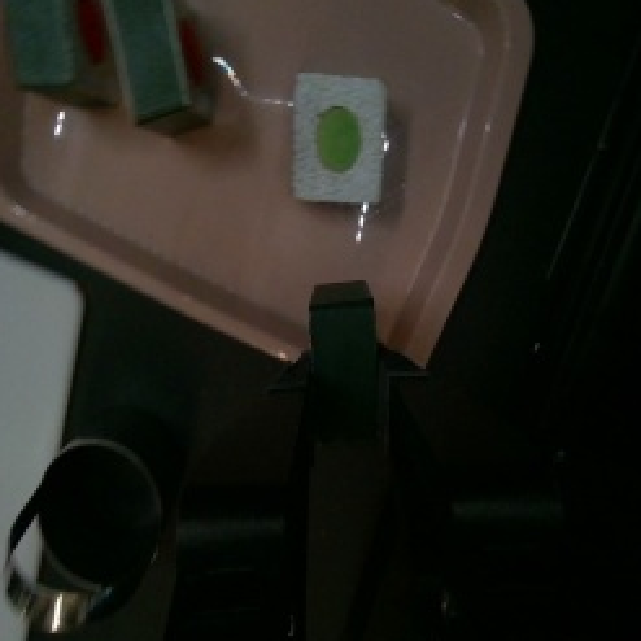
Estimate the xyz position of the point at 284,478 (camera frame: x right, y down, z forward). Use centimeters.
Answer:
(-0.7, 2.2, 7.7)

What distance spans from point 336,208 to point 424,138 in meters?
0.044

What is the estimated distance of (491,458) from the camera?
0.252ft

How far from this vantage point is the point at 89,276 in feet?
0.613

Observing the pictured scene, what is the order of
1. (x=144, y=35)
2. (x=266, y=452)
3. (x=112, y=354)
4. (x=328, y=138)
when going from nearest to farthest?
(x=266, y=452), (x=144, y=35), (x=328, y=138), (x=112, y=354)

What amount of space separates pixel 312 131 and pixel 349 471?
0.420 feet

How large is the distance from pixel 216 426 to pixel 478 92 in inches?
6.58

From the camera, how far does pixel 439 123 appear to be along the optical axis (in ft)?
0.578

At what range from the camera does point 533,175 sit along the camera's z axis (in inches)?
7.19

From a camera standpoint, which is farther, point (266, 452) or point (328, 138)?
point (328, 138)

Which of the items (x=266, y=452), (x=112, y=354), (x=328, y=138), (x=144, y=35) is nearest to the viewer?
(x=266, y=452)

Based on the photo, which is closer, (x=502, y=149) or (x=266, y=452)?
(x=266, y=452)

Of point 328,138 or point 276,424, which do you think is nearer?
point 276,424

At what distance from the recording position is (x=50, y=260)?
7.26 inches

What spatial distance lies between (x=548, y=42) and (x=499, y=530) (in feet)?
0.552

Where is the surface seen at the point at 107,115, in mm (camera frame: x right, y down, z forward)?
(-91, -66, 174)

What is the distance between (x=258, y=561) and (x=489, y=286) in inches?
6.22

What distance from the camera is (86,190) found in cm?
18.0

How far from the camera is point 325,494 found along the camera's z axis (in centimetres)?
21.6

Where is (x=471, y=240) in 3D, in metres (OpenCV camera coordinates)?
(0.066, -0.027, 0.179)

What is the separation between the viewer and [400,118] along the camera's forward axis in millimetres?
176

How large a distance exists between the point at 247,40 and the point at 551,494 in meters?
0.164

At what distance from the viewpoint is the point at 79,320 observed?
189 mm
